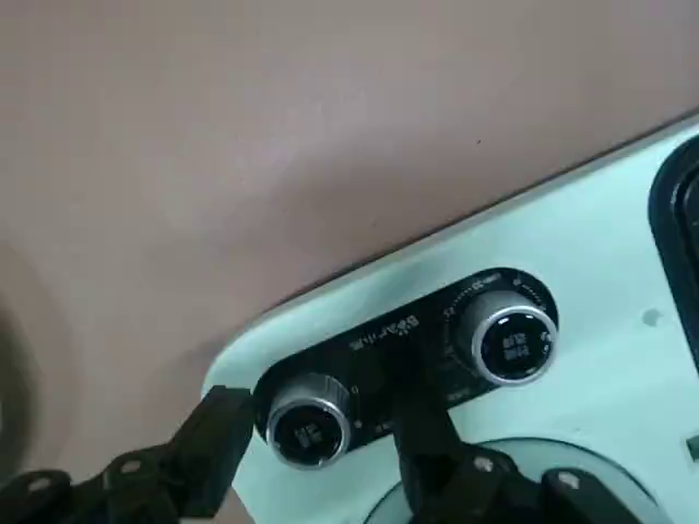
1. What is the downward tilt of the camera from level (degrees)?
79 degrees
